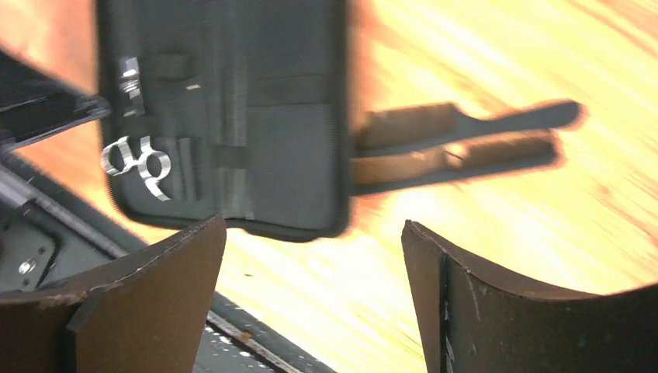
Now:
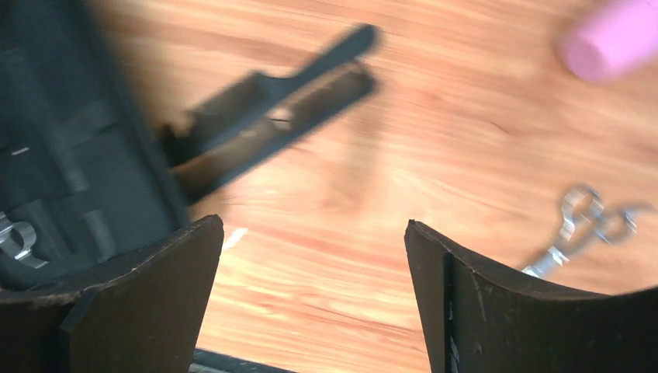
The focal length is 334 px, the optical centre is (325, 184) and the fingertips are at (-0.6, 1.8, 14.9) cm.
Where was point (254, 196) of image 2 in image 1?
[395, 213]
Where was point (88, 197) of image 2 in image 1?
[241, 155]
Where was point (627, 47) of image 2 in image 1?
out of view
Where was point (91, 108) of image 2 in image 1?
[302, 79]
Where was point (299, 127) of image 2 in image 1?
[468, 169]
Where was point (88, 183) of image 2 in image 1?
[245, 142]
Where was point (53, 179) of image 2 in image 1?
[214, 125]
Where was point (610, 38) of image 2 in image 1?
out of view
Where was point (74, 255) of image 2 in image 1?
[198, 202]
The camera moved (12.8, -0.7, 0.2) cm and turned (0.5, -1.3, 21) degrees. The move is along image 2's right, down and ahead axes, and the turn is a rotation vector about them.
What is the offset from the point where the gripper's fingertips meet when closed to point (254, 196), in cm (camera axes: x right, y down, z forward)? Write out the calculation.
Match in image 1: (395, 213)
Lens distortion: small
With the camera's turn undone = (395, 213) rotated by (-0.5, 1.3, -21) degrees = (409, 187)
Shift in x = 409 − 254 = 155 px
Pixels from centre = 409 − 325 = 84 px
Depth = (focal length × move right − pixels from centre × move ahead) / shift = (334 × 12.8 − 84 × 0.2) / 155 = (4275.2 − 16.8) / 155 = 4258.4 / 155 = 27.5 cm
Right of the camera = (x − centre x) × depth / focal length = (254 − 325) × 27.5 / 334 = -5.8 cm
Down from the camera = (y − centre y) × depth / focal length = (196 − 184) × 27.5 / 334 = 1.0 cm
Offset = (right, down, depth) − fingertips = (-5.8, 1.0, 27.5) − (-0.6, 1.8, 14.9) = (-5.2, -0.8, 12.6) cm
Between the fingers? no
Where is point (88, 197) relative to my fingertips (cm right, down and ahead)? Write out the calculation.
Match in image 1: (241, 155)
Lens distortion: small
With the camera's turn undone = (241, 155) rotated by (-0.5, 1.3, -21) degrees = (245, 188)
Shift in x = 245 − 88 = 157 px
Pixels from centre = 245 − 325 = -80 px
Depth = (focal length × move right − pixels from centre × move ahead) / shift = (334 × 12.8 − (-80) × 0.2) / 157 = (4275.2 − (-16)) / 157 = 4291.2 / 157 = 27.3 cm
Right of the camera ≈ -19.6 cm
Down from the camera ≈ 1.1 cm
Offset = (right, down, depth) − fingertips = (-19.6, 1.1, 27.3) − (-0.6, 1.8, 14.9) = (-19.0, -0.7, 12.4) cm
Between the fingers? no
